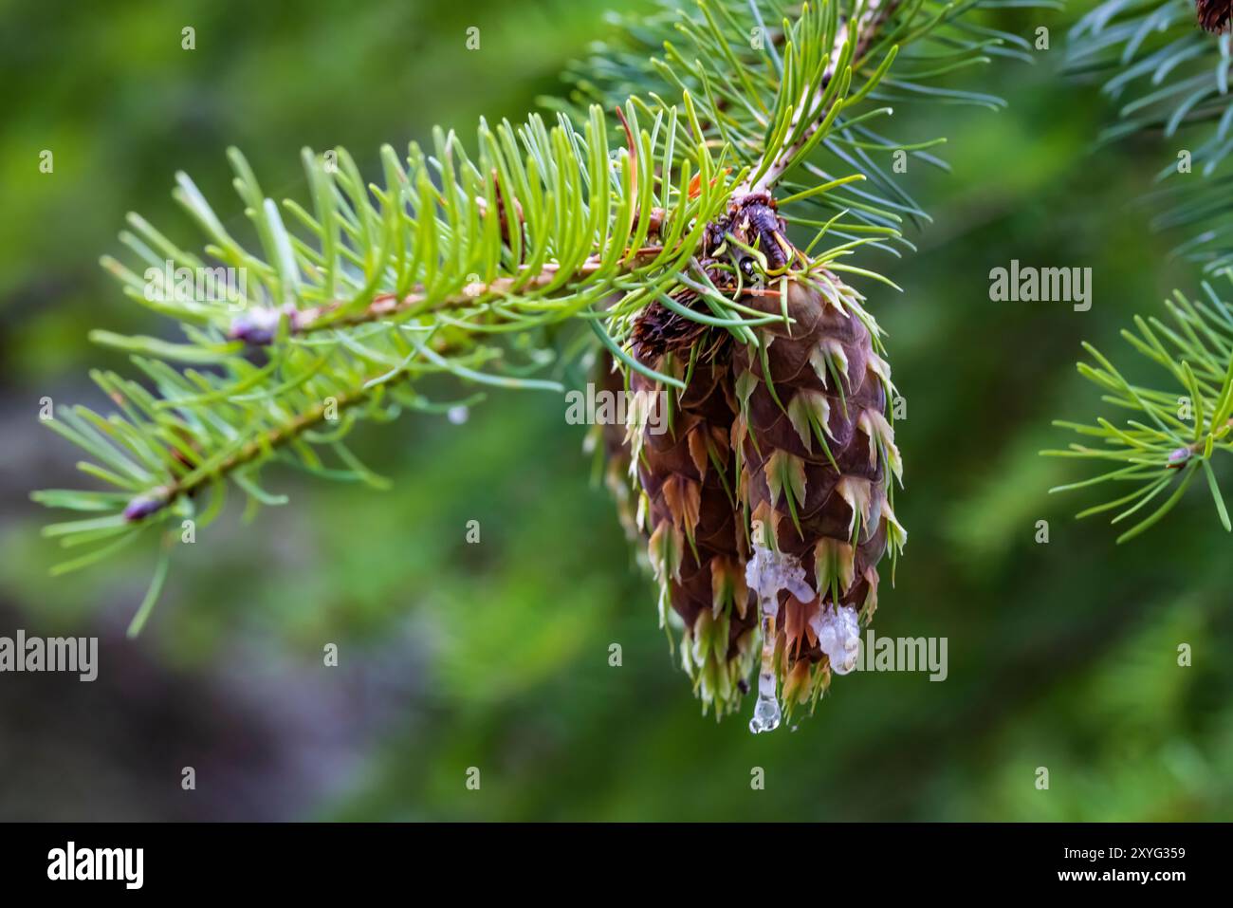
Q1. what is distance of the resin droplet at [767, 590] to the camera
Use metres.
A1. ~0.243 m

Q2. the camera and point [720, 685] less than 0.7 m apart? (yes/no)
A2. yes

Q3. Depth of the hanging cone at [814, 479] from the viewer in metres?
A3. ~0.241 m

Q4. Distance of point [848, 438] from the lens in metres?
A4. ~0.243 m

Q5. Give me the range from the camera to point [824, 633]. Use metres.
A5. ~0.244 m

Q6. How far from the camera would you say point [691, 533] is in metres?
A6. ~0.251 m

